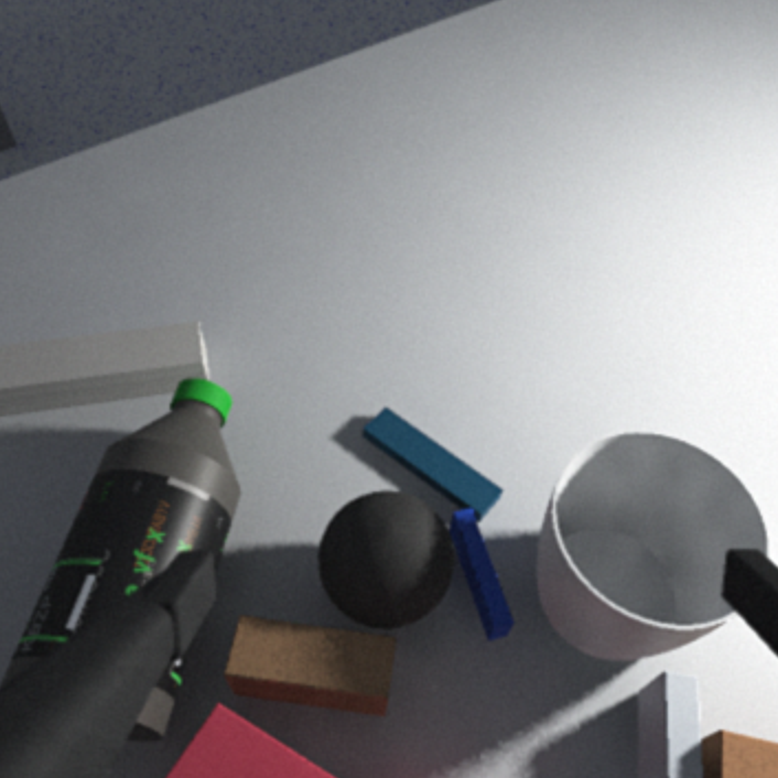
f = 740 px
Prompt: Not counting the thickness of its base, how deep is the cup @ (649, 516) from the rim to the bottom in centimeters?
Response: 8.1

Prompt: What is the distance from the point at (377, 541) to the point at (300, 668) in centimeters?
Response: 6.6

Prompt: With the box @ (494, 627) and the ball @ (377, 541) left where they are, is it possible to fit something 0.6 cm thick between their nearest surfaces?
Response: yes

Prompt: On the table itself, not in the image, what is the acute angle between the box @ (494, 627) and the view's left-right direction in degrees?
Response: 75

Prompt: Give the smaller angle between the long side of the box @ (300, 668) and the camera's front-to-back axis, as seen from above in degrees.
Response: 85

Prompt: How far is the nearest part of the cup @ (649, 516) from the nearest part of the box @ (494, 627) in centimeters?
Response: 1.8

